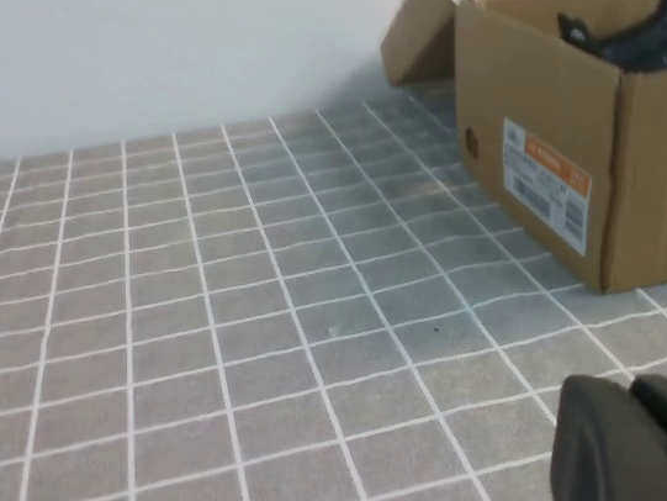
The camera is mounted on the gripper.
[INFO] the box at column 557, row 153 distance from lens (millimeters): 459
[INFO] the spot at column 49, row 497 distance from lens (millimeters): 354
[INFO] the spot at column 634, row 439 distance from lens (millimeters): 88
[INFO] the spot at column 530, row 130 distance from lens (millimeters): 488
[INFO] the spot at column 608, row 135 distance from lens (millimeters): 398
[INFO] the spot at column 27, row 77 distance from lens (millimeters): 692
